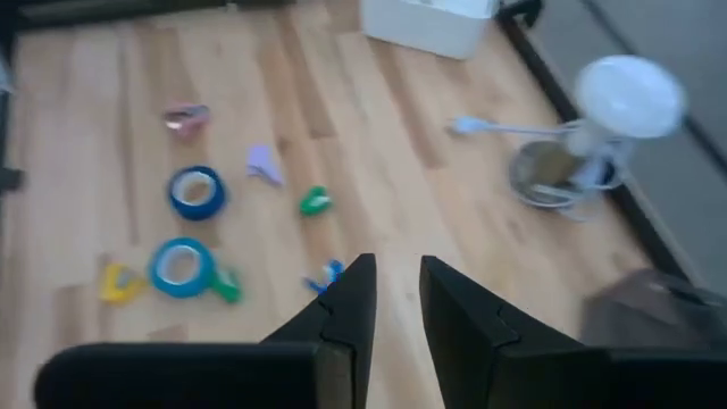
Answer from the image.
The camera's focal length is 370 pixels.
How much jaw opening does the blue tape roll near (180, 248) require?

6.7 cm

